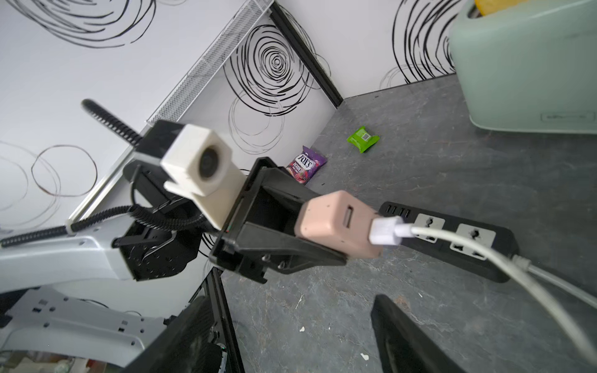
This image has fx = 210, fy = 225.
* **gripper advance to level with the mint-green toaster at (525,51):** 0.186 m
* **forward end effector travel left to the black power strip at (438,249):** 0.136 m
* **the black power strip at (438,249) left-right relation to gripper:** right
* **Tool tip up/down in camera frame to the mint-green toaster at (525,51):** up
* **the mint-green toaster at (525,51) horizontal side vs hand:** right
